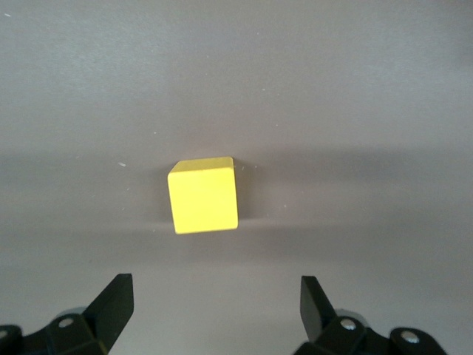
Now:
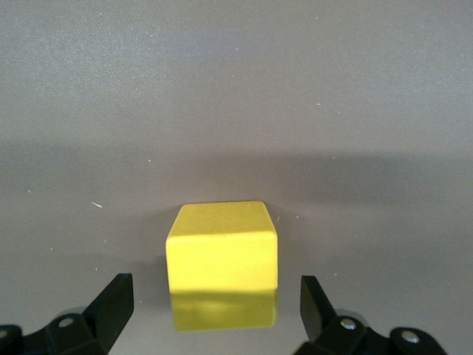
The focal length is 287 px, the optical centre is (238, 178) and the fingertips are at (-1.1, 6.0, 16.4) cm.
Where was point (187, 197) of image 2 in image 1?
[181, 156]
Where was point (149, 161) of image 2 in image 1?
[155, 133]
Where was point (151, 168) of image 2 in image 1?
[156, 137]
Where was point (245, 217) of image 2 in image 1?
[217, 163]
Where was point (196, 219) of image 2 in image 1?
[186, 165]
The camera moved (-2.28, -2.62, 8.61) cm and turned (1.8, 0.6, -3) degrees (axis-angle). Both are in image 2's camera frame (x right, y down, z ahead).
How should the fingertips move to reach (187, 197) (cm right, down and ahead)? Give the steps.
Match in image 1: (181, 156)
Lens distortion: small
Corrected for the turn = (181, 156) rotated by (-1.8, -0.6, 3) degrees = (179, 162)
Parallax in y = 162 - 197 = -35 px
Pixels from centre = 162 - 178 = -16 px
Depth = (focal length * move down - pixels from centre * move ahead) / parallax = (287 * (-2.62) - (-16) * 8.61) / (-35) = (-751.94 - (-137.76)) / (-35) = -614.18 / (-35) = 17.5 cm
Right of the camera = (x - centre x) * depth / focal length = (187 - 238) * 17.5 / 287 = -3.1 cm
Down from the camera = (y - centre y) * depth / focal length = (197 - 178) * 17.5 / 287 = 1.2 cm
Offset = (right, down, depth) - fingertips = (-3.1, 1.2, 17.5) - (-1.1, 6.0, 16.4) = (-2.0, -4.8, 1.1) cm
Would the fingertips close on that exact spot? no
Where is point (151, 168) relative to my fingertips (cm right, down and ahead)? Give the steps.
Match in image 1: (156, 137)
Lens distortion: small
Corrected for the turn = (156, 137) rotated by (-1.8, -0.6, 3) degrees = (155, 142)
Parallax in y = 142 - 168 = -26 px
Pixels from centre = 142 - 178 = -36 px
Depth = (focal length * move down - pixels from centre * move ahead) / parallax = (287 * (-2.62) - (-36) * 8.61) / (-26) = (-751.94 - (-309.96)) / (-26) = -441.98 / (-26) = 17.0 cm
Right of the camera = (x - centre x) * depth / focal length = (151 - 238) * 17.0 / 287 = -5.2 cm
Down from the camera = (y - centre y) * depth / focal length = (168 - 178) * 17.0 / 287 = -0.6 cm
Offset = (right, down, depth) - fingertips = (-5.2, -0.6, 17.0) - (-1.1, 6.0, 16.4) = (-4.1, -6.6, 0.6) cm
Would the fingertips close on that exact spot? no
